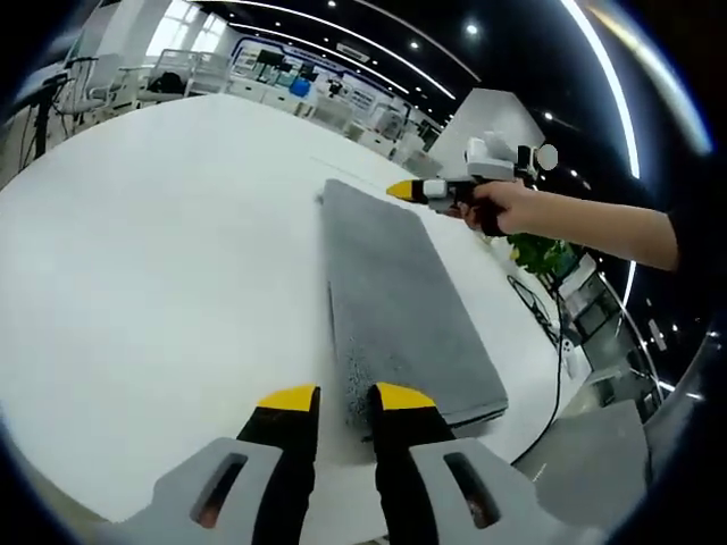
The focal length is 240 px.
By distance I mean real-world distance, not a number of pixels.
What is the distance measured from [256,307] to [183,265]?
0.064 m

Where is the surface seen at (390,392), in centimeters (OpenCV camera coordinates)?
(1.5, 5.1, 9.6)

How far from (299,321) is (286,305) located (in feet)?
0.050

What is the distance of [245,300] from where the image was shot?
0.504 feet

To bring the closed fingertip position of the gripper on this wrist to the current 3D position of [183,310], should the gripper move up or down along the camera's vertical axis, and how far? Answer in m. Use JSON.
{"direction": "up", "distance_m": 0.029}

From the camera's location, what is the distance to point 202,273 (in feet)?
0.481

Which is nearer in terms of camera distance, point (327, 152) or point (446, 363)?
point (446, 363)

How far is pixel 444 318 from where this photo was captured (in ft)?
0.779

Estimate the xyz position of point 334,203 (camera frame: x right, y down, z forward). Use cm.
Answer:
(-2.9, -9.8, 31.4)

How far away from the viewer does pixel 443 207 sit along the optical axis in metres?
0.305

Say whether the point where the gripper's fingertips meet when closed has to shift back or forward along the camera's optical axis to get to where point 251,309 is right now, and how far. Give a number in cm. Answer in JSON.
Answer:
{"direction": "forward", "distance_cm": 2.7}

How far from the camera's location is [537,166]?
1.263m

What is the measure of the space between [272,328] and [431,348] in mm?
130

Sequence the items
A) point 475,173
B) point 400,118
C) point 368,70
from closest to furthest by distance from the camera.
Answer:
point 475,173 → point 400,118 → point 368,70

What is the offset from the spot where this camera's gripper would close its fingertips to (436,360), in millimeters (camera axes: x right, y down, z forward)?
(70, 20, 60)

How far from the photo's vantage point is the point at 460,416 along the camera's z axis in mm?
148

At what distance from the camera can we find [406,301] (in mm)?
228

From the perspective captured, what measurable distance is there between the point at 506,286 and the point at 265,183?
65.5 cm

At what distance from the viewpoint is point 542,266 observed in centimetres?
64.8

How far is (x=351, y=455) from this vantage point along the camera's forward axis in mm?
112

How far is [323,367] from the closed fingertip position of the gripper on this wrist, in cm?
3.3

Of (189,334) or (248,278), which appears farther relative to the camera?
(248,278)

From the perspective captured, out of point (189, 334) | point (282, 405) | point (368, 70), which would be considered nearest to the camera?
point (282, 405)

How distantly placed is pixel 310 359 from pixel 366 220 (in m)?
0.219

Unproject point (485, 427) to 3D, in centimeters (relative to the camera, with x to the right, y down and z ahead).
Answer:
(12.8, 14.9, 17.7)

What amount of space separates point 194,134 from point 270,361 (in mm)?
405

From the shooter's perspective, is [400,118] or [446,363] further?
[400,118]
